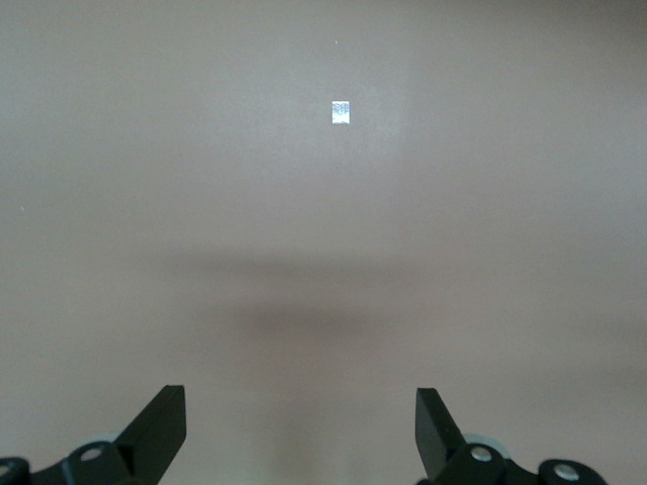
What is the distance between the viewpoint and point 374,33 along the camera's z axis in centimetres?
53.1

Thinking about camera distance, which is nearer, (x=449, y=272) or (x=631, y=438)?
(x=449, y=272)

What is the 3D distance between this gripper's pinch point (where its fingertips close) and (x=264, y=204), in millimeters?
434

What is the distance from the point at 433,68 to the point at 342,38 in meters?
0.13

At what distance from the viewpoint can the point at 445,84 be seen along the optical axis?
21.55 inches

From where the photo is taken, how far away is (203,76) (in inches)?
21.04

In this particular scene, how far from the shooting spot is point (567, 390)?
0.65 metres

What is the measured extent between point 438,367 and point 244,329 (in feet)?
1.04

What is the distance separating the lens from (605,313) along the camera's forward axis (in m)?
0.63

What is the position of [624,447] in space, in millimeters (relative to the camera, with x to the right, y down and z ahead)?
(517, 348, 676)

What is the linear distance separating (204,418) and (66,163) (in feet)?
1.46

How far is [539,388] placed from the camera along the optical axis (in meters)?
0.65

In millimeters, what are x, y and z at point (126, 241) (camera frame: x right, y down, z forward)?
(-295, -7, 576)

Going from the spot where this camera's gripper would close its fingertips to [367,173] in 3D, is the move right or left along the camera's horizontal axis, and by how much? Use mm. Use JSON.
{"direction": "right", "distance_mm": 69}

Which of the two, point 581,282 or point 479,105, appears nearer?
point 479,105

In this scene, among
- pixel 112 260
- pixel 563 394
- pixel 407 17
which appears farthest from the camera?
pixel 563 394

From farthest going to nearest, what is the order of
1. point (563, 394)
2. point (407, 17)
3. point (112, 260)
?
1. point (563, 394)
2. point (112, 260)
3. point (407, 17)

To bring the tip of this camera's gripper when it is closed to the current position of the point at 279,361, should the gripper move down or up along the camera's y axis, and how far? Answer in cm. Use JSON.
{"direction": "down", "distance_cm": 12.0}

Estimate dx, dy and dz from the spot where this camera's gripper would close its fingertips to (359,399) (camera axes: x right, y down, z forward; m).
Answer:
(0.064, 0.188, 0.476)

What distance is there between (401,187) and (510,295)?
0.24 m

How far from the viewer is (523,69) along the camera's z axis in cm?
54.7

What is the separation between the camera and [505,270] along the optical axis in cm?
60.5

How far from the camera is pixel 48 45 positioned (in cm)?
52.0

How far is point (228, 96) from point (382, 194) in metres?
0.26

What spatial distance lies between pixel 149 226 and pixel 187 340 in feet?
0.60

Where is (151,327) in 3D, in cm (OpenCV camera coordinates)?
(-27.2, 12.5, 60.4)
